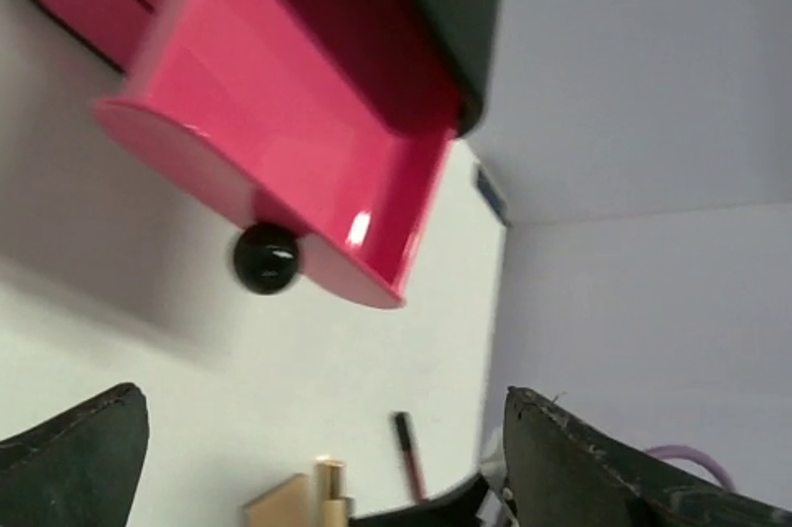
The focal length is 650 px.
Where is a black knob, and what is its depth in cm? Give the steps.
Location: (265, 248)
Endpoints: (267, 224), (267, 294)
Span in the image = 294 − 224 = 70 px
Real span ≈ 2.8 cm
Distance from the camera = focal length × real span ÷ span in the image = 650 × 2.8 ÷ 70 = 26.0 cm
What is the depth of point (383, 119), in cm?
34.7
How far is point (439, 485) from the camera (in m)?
0.703
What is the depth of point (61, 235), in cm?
33.2
